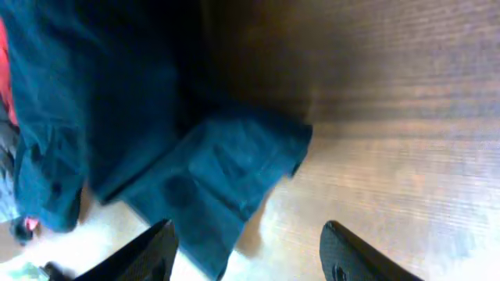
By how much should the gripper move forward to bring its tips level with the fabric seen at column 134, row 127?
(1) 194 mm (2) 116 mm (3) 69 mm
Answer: (3)
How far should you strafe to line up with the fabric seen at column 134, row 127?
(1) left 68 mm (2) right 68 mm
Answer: (1)
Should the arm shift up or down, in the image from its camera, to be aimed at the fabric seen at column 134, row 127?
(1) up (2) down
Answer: (1)
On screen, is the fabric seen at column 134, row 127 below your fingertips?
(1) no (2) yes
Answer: (1)
